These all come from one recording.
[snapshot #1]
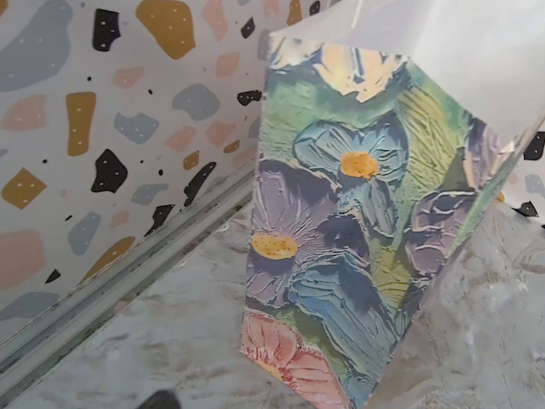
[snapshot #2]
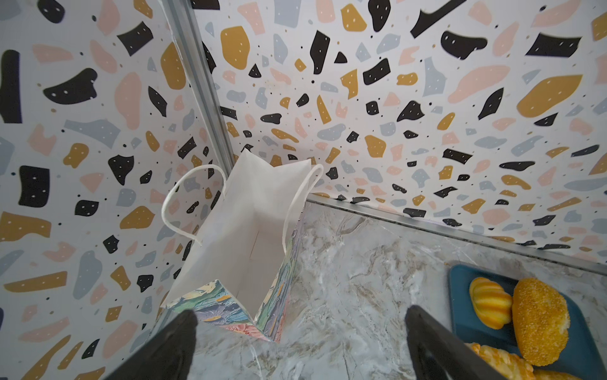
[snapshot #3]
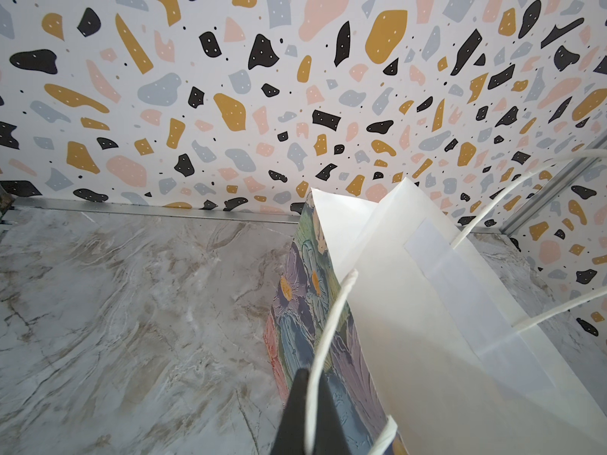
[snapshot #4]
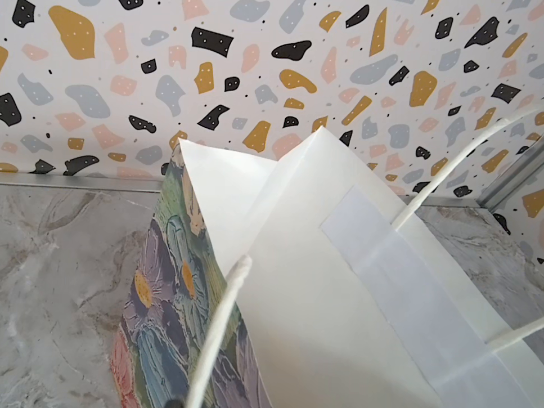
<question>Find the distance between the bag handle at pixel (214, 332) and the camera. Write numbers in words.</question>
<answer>four inches</answer>
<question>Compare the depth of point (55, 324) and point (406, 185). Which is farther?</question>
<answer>point (406, 185)</answer>
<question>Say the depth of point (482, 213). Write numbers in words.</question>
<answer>thirty-four inches</answer>
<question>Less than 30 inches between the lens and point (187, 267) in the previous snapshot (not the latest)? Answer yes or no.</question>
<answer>yes</answer>
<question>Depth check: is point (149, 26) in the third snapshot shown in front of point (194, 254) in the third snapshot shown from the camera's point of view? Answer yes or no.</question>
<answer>yes</answer>
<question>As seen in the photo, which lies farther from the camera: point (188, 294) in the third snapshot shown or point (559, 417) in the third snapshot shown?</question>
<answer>point (188, 294) in the third snapshot shown</answer>
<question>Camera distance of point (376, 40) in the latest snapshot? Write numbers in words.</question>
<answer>twenty-two inches</answer>
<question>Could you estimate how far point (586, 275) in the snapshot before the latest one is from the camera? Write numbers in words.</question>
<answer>twenty-four inches</answer>
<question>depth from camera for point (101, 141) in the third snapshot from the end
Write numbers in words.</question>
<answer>twelve inches</answer>
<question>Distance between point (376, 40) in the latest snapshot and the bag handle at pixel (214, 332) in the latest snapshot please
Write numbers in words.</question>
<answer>twenty-one inches</answer>
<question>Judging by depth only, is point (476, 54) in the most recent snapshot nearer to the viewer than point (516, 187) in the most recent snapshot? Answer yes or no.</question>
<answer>yes</answer>
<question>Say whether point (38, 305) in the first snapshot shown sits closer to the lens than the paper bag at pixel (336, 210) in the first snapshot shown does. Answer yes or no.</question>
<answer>no</answer>
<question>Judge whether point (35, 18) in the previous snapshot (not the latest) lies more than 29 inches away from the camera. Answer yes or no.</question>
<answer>no</answer>
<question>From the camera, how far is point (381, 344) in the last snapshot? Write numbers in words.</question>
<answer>nine inches</answer>
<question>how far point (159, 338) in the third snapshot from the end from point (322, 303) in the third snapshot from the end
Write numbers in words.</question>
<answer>seventeen inches</answer>
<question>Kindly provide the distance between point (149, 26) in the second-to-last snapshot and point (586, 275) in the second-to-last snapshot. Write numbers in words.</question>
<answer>thirty-nine inches</answer>
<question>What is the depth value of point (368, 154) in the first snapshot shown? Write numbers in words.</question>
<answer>seven inches</answer>
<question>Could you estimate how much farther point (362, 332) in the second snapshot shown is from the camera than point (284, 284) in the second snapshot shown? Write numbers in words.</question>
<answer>five inches</answer>
